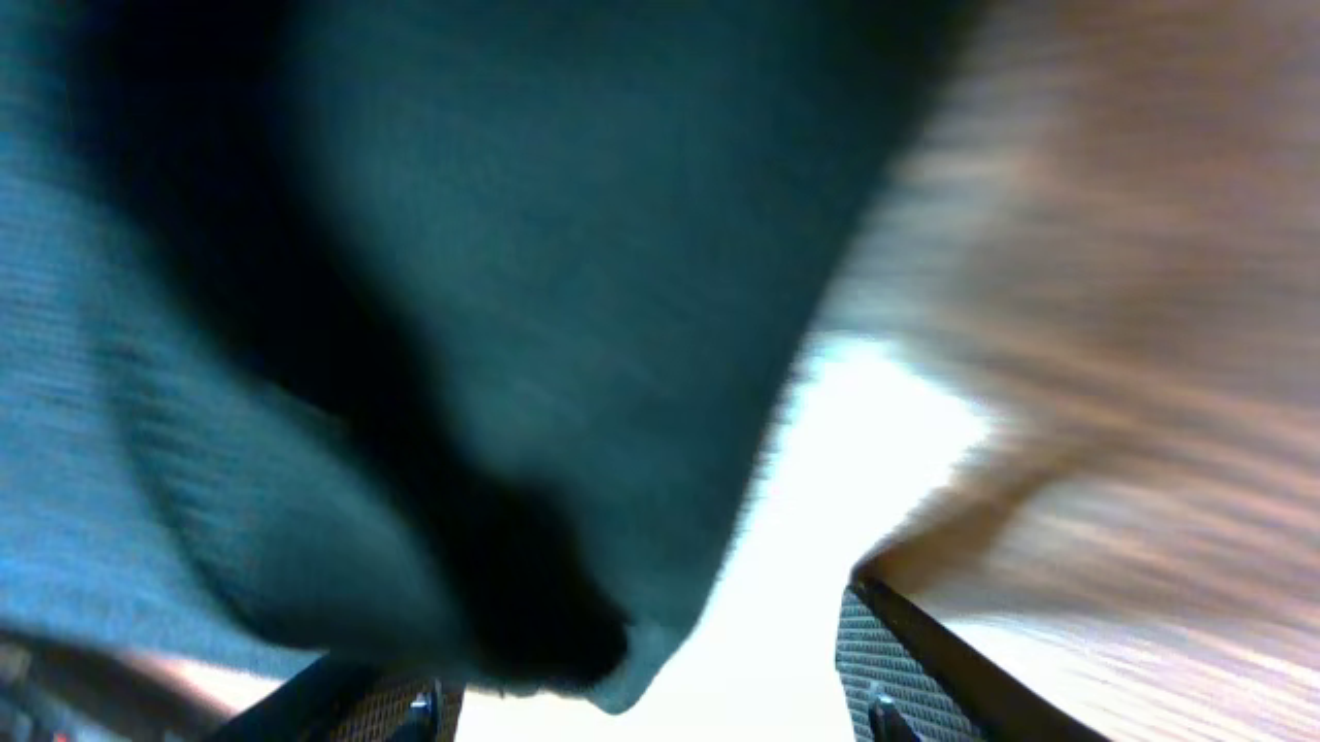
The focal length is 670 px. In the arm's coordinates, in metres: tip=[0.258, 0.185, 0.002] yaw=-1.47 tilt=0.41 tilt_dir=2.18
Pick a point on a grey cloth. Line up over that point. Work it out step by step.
Grey cloth: at (592, 165)
Where the gripper would land: (679, 553)
Offset right in the image ≈ -0.011 m
Offset up in the image ≈ 0.059 m
Image right, in the arm's axes = (cos(yaw), sin(yaw)) = (cos(-1.47), sin(-1.47)) = (0.101, -0.995)
Image up, in the arm's axes = (-sin(yaw), cos(yaw)) = (0.995, 0.101)
Move = offset right · image right + offset up · image up = -0.011 · (0.101, -0.995) + 0.059 · (0.995, 0.101) = (0.058, 0.017) m
Goal = tip + move = (0.258, 0.185) + (0.058, 0.017) = (0.316, 0.202) m
Length of the move = √(0.058² + 0.017²) = 0.060 m
Lined up before the move (within 0.02 m)? 0.060 ≥ 0.02, so no
